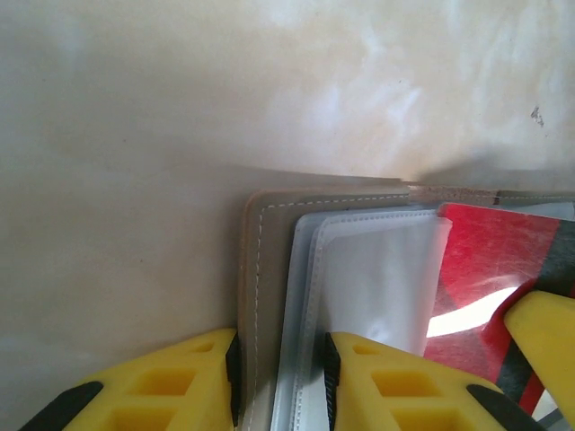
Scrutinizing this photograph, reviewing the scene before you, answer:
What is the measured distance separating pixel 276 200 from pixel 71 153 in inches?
1.66

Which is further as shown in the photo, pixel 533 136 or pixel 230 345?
pixel 533 136

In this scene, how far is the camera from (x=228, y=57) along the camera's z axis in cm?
7.3

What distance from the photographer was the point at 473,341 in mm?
119

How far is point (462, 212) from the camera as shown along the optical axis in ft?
0.34

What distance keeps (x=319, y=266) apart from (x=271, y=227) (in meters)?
0.01

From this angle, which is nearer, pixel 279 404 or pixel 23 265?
pixel 23 265

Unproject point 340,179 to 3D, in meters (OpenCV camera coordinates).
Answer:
(0.016, -0.011, 0.097)

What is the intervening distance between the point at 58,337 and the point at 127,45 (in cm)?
5.8

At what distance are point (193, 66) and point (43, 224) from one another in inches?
1.60

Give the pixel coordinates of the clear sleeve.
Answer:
(378, 269)

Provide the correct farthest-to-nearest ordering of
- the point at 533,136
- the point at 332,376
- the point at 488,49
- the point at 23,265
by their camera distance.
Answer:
the point at 533,136, the point at 488,49, the point at 332,376, the point at 23,265

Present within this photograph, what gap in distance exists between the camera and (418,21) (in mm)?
97

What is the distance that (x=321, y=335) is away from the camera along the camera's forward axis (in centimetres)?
9.2

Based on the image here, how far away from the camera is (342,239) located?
8.8cm

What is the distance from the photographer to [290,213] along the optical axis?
0.08 m

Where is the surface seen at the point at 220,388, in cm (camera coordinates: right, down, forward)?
(-1.2, 3.3, 6.8)

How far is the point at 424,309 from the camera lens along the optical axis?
11.1 centimetres
